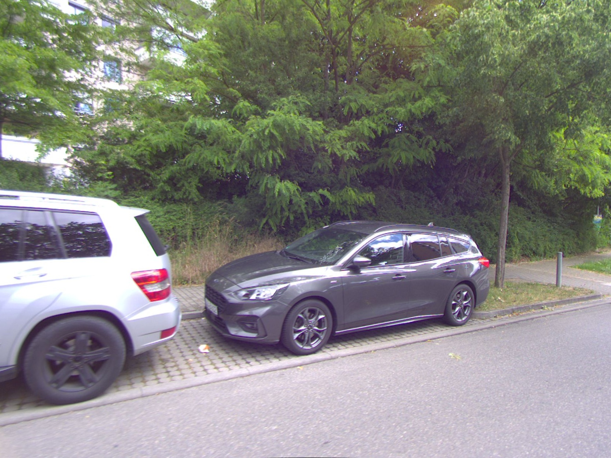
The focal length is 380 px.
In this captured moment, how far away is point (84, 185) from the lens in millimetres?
8371

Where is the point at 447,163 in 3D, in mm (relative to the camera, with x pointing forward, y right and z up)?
(13465, 5133, 2276)

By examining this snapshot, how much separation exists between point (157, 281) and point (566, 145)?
924 cm

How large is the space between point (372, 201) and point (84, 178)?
23.1 ft

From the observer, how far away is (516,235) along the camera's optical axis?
44.9 feet

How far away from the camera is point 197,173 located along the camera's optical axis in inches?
380

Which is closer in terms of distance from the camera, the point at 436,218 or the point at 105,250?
the point at 105,250

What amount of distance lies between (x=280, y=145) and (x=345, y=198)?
243 cm

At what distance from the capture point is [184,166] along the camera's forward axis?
30.3 feet

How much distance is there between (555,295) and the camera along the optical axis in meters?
7.46

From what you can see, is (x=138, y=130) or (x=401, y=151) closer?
(x=401, y=151)

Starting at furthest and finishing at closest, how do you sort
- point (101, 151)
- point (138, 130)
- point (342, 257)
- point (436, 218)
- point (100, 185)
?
point (436, 218) → point (138, 130) → point (101, 151) → point (100, 185) → point (342, 257)

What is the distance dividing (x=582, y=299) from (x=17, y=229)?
9.29 meters

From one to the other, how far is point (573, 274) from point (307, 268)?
979 cm

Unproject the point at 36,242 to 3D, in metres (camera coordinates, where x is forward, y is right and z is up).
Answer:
(3.02, -2.13, -0.11)

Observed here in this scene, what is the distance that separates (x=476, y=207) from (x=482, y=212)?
0.86 feet

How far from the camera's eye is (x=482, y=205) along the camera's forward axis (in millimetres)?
13168

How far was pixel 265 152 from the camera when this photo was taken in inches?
291

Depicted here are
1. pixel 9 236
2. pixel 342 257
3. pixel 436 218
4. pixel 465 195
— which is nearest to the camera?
pixel 9 236

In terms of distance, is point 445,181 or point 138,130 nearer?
point 138,130

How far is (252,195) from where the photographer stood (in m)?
9.09

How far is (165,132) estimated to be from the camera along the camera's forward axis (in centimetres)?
804

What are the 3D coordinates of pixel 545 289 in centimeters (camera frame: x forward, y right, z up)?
(788, 510, -123)
